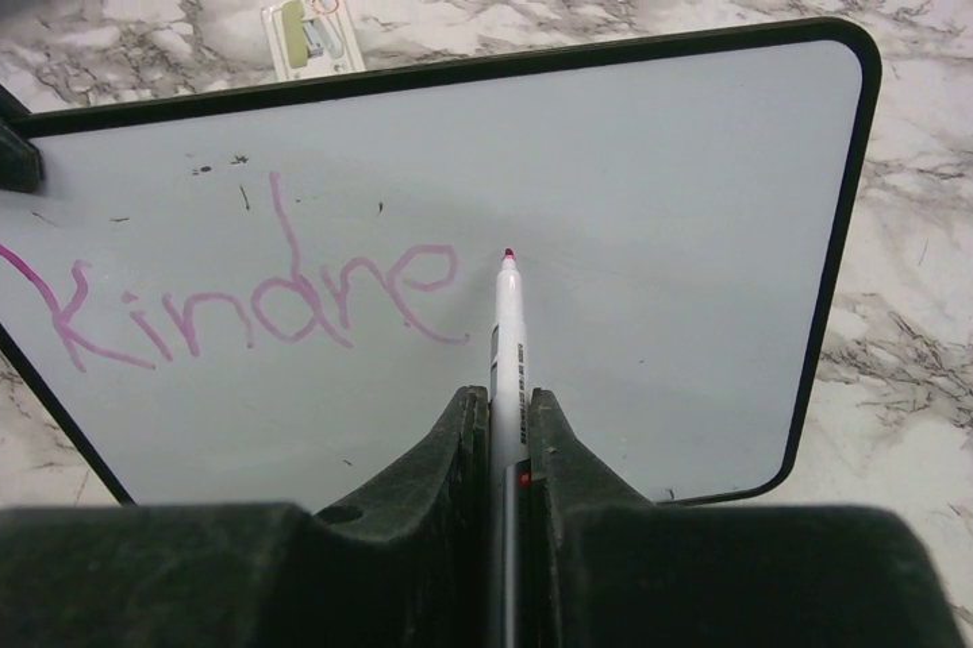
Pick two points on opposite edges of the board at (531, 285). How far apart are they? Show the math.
True size ≈ 30.0 cm
Opposite edges: (2, 346), (840, 251)
Size in pixels = √((840 - 2)² + (346 - 251)²) = 843 px
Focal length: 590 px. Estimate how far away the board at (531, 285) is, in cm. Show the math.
Depth = focal length · true size / size in pixels = 590 · 30.0 / 843 = 21.0 cm
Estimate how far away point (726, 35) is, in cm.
16.9
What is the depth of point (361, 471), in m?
0.252
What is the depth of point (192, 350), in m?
0.211
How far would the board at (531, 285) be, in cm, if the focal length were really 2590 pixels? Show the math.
Depth = focal length · true size / size in pixels = 2590 · 30.0 / 843 = 92.2 cm
